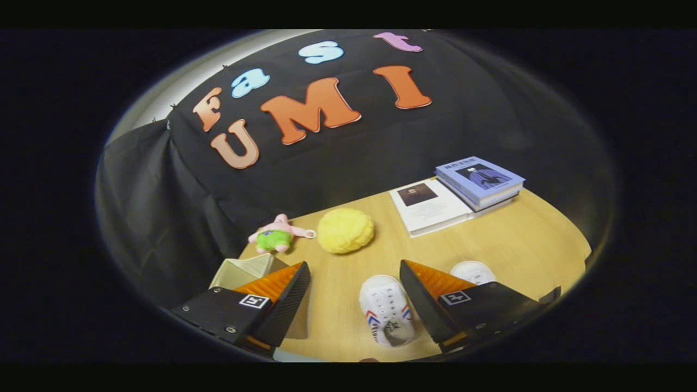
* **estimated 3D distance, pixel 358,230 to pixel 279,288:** 25.4 cm.
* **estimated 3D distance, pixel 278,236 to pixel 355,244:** 26.3 cm.
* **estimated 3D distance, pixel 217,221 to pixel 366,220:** 85.5 cm.
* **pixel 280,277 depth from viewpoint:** 10.4 cm.
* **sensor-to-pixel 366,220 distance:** 34.2 cm.
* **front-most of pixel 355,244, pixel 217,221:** Pixel 355,244.
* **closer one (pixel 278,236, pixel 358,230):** Pixel 358,230.
